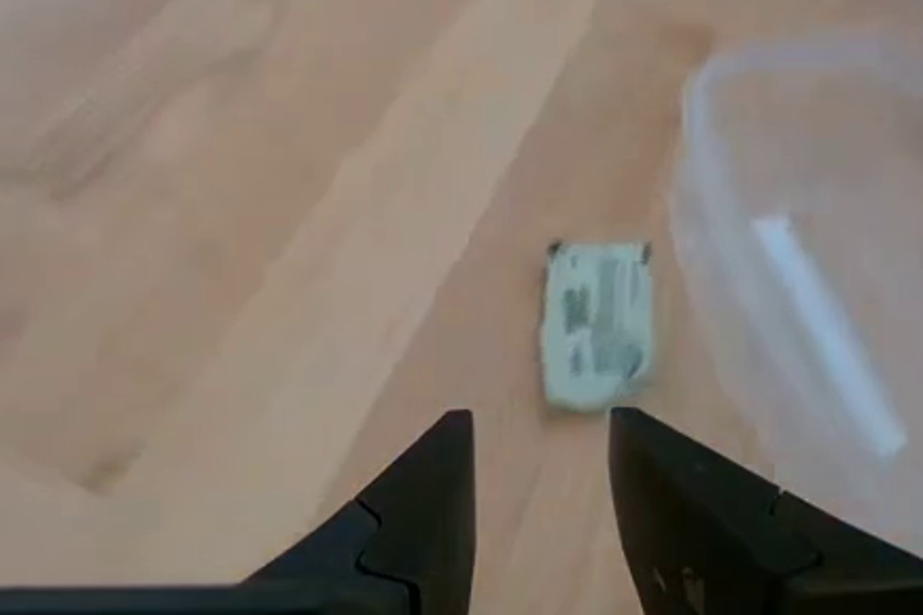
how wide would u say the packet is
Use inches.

About 1.3 inches.

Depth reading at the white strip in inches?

About 8.2 inches.

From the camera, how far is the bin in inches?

About 8.2 inches.

